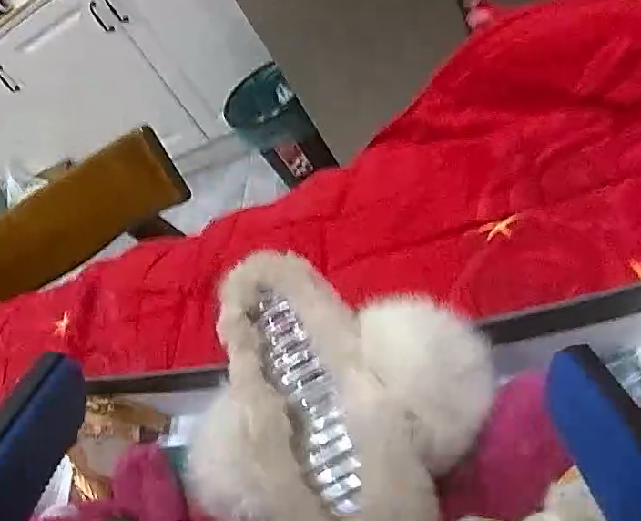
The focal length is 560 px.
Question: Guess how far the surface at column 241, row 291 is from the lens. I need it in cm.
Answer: 17.4

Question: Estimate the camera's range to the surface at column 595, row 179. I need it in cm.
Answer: 21.6

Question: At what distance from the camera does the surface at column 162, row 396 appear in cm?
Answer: 22.9

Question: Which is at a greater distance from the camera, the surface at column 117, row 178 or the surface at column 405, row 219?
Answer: surface at column 117, row 178

